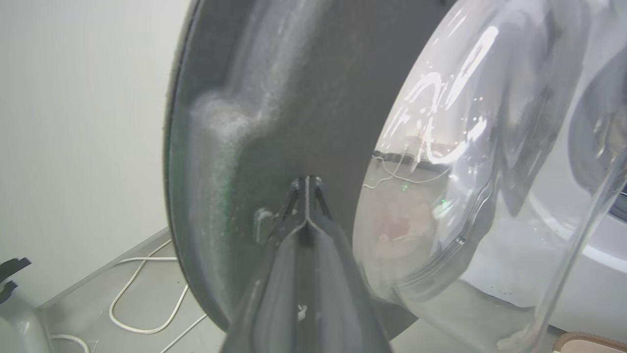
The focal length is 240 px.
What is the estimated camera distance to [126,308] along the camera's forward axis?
0.679 meters

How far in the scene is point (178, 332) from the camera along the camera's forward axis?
0.602 metres

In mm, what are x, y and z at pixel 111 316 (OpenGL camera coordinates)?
(-574, -424, -656)

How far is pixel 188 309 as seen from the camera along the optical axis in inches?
25.87

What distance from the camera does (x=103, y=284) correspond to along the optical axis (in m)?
0.770

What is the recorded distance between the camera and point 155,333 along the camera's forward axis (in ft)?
1.988

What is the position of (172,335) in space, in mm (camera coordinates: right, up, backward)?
(-357, -426, -595)

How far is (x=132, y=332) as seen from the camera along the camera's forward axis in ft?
2.005

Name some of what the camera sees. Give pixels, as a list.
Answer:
- glass bowl (441, 172)

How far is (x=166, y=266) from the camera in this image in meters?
0.813

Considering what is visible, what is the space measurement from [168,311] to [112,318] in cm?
16.0

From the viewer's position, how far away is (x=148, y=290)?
2.394 feet
